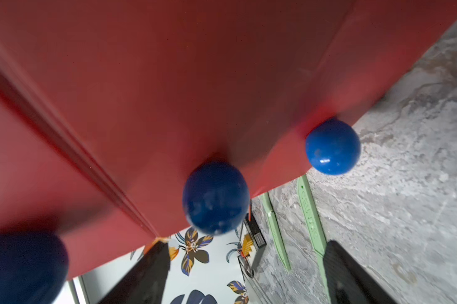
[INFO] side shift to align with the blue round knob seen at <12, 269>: Left by 7 centimetres
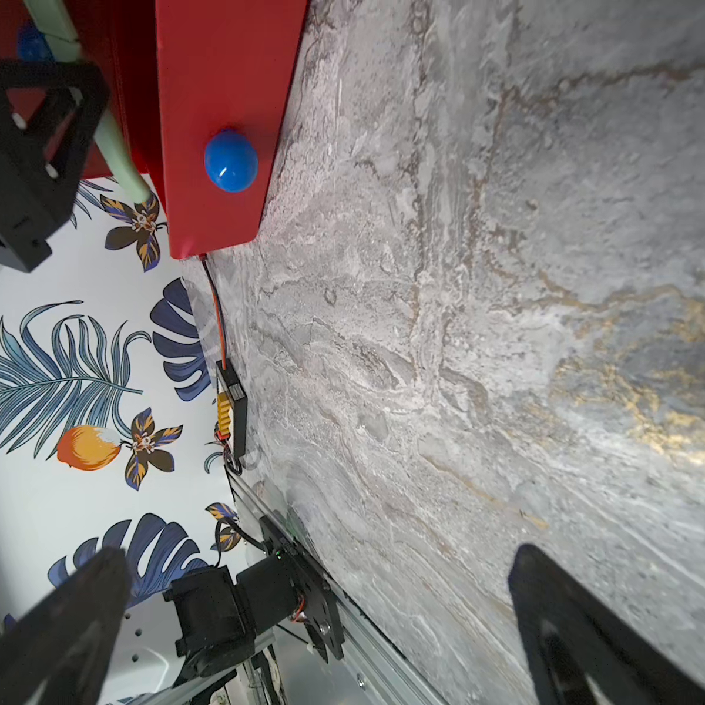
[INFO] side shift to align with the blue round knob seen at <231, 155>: Left by 5 centimetres
